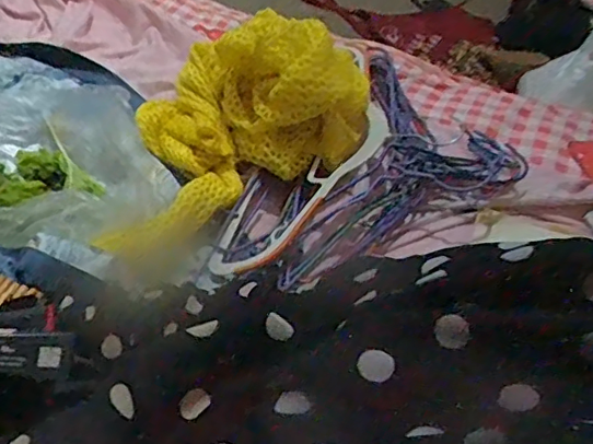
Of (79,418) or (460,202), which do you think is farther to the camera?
(460,202)

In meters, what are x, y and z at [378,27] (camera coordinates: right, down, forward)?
(0.279, -0.664, 2.123)

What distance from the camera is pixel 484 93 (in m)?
0.838

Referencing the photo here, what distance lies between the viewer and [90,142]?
26.21 inches

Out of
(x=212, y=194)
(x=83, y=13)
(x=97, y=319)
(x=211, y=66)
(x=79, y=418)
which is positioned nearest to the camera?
(x=79, y=418)

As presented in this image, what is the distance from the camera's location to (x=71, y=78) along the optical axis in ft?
2.476

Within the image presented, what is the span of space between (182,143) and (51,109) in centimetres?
15.6

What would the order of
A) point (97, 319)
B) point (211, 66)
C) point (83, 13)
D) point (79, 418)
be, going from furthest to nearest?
point (83, 13) > point (211, 66) > point (97, 319) > point (79, 418)

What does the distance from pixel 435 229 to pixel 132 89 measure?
40.8 cm

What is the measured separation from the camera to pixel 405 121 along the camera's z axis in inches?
28.99

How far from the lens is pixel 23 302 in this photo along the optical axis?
38.5cm

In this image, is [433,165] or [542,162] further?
[542,162]

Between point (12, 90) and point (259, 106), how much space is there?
11.13 inches

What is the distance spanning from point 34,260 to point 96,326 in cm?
18.7

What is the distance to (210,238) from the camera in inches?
24.16

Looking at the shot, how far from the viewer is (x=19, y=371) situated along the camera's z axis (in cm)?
32.2

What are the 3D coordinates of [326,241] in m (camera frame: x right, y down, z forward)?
(0.031, 0.020, 0.642)

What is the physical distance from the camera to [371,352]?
0.223 meters

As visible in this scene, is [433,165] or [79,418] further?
[433,165]

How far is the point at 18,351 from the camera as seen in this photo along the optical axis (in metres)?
0.325

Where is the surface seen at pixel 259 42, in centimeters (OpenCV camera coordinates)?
(-3.7, -18.1, 62.4)

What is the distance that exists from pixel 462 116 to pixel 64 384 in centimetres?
61.0

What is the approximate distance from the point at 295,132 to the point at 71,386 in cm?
39.3
